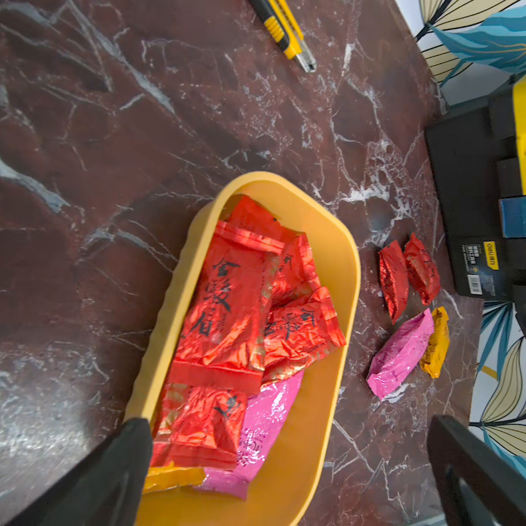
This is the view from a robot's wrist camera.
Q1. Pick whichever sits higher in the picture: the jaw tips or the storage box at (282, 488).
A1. The jaw tips.

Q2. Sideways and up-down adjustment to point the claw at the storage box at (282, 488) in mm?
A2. 5 mm left, then 185 mm down.

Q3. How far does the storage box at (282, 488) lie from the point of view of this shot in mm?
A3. 249 mm.

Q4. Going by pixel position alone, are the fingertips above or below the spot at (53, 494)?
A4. Above.

